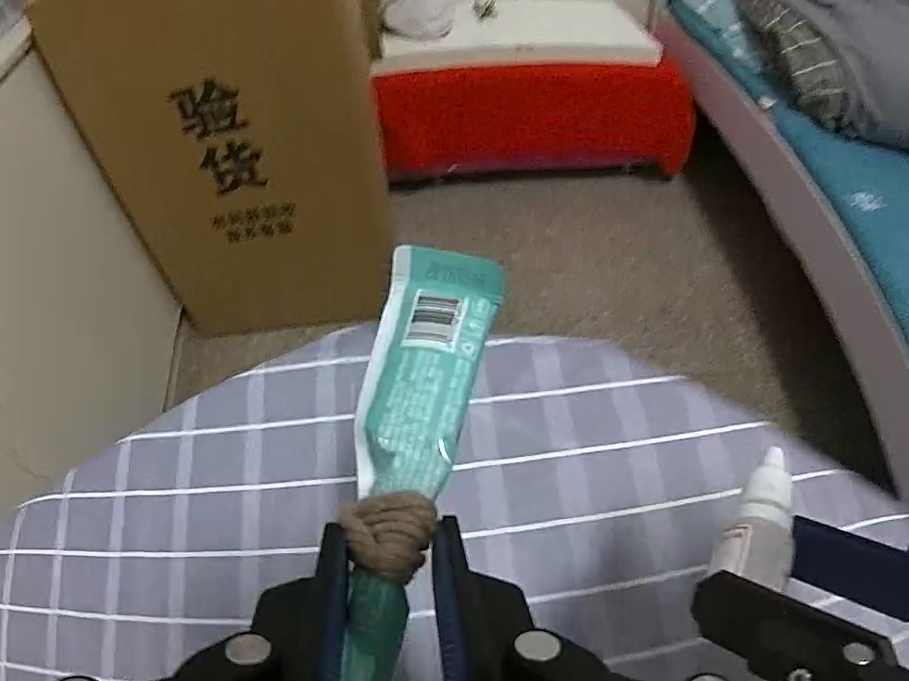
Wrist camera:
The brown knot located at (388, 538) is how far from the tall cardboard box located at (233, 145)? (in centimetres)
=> approx. 82.4 centimetres
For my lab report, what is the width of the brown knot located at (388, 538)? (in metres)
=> approx. 0.021 metres
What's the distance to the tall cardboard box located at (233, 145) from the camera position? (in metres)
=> approx. 0.791 metres
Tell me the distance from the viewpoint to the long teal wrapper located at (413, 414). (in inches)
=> approx. 5.3 inches
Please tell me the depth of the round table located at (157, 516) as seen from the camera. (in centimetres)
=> approx. 26.9 centimetres
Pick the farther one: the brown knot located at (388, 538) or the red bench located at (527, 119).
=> the red bench
